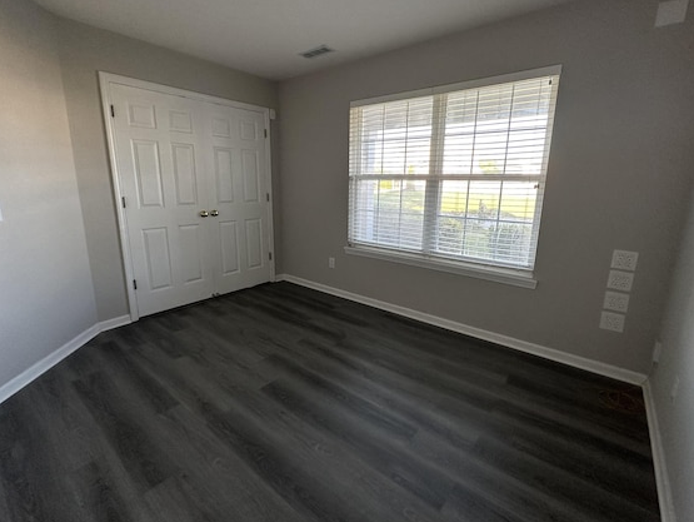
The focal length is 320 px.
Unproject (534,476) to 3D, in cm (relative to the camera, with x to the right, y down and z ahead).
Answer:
(87, 99, 153)

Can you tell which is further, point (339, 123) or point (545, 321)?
point (339, 123)

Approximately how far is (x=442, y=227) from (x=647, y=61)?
163 cm

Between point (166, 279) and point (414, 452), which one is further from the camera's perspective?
point (166, 279)

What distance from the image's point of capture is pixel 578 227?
2232 millimetres

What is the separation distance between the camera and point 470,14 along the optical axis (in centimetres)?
221

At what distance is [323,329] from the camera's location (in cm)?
296

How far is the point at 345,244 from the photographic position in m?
3.63

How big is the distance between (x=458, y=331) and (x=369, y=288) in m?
1.03

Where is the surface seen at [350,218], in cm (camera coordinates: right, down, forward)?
(4, -48, 352)

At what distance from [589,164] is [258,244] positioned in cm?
339

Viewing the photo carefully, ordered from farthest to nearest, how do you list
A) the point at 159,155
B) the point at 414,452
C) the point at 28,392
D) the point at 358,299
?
the point at 358,299 → the point at 159,155 → the point at 28,392 → the point at 414,452

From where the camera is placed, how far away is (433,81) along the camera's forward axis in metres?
2.68

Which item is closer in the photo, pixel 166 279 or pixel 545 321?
pixel 545 321

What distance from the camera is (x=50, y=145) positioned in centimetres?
231

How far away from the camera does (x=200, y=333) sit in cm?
286

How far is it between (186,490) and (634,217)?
9.53 feet

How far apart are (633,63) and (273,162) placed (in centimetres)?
338

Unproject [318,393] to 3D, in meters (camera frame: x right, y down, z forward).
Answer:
(-0.18, 0.84, 2.10)

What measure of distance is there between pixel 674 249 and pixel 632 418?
3.42 feet

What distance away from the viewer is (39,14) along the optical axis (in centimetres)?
219

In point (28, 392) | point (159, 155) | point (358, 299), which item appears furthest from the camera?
point (358, 299)

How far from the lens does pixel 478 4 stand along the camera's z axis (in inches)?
81.9
